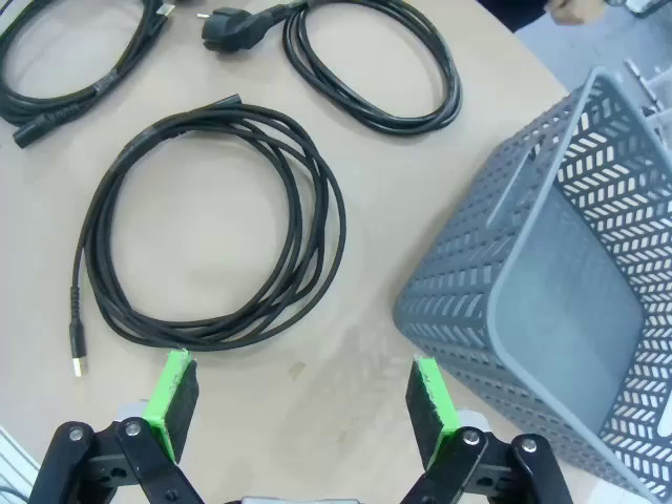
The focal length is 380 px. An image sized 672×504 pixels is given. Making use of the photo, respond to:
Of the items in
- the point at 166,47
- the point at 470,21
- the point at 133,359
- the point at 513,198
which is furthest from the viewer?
the point at 470,21

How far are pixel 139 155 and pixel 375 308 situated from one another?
0.634 ft

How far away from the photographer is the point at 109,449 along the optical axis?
0.285ft

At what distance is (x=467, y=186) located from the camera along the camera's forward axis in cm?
29.8

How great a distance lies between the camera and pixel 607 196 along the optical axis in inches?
11.05

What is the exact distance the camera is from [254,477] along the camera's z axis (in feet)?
0.758

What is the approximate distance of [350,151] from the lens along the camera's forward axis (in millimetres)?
274

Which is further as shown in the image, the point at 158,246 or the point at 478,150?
the point at 478,150

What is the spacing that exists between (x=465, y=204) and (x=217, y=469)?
0.856 feet

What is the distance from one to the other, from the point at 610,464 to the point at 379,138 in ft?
0.921

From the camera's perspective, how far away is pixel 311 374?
0.818ft

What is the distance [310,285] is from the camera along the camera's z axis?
25.2cm

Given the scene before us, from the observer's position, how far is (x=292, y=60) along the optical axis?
0.268m

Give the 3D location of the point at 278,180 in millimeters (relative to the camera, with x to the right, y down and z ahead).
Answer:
(-40, -56, 259)

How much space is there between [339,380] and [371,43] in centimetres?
27.3

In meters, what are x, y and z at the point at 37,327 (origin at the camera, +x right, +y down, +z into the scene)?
(-0.208, 0.046, 0.205)

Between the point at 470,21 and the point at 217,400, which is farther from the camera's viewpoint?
the point at 470,21

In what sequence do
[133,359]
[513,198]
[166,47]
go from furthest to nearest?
[166,47] → [133,359] → [513,198]

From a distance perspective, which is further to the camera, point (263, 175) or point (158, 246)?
point (263, 175)

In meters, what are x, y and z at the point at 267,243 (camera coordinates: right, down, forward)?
(-0.046, -0.012, 0.253)

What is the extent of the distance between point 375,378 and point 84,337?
0.204m

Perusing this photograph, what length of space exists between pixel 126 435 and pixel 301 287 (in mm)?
173

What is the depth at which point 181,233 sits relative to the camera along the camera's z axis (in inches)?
9.40
